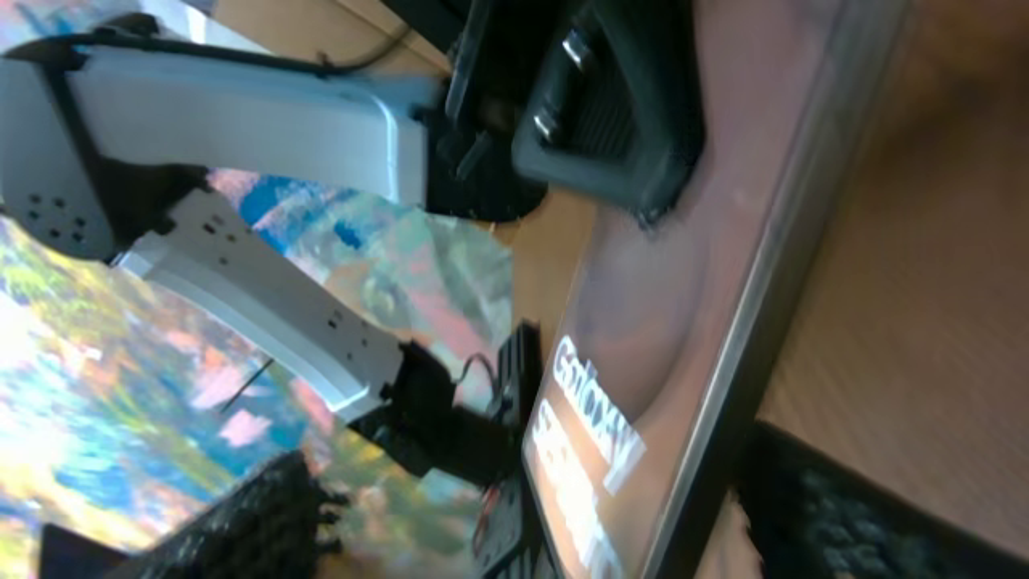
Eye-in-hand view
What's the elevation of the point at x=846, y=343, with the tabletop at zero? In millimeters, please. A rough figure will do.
0 millimeters.
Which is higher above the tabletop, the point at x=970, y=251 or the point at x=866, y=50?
The point at x=866, y=50.
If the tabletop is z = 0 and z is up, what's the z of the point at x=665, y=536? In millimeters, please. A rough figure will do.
168 millimeters.
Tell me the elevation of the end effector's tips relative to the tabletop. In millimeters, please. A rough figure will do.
181 millimeters.
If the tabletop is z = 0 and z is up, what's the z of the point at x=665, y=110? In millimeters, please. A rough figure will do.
188 millimeters.
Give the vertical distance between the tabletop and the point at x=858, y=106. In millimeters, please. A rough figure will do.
179 millimeters.
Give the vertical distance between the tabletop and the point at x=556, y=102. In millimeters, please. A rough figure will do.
197 millimeters.
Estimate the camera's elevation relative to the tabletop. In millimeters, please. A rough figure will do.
222 millimeters.
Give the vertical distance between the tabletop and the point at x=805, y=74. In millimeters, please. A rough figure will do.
184 millimeters.
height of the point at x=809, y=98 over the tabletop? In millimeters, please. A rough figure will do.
183 millimeters.
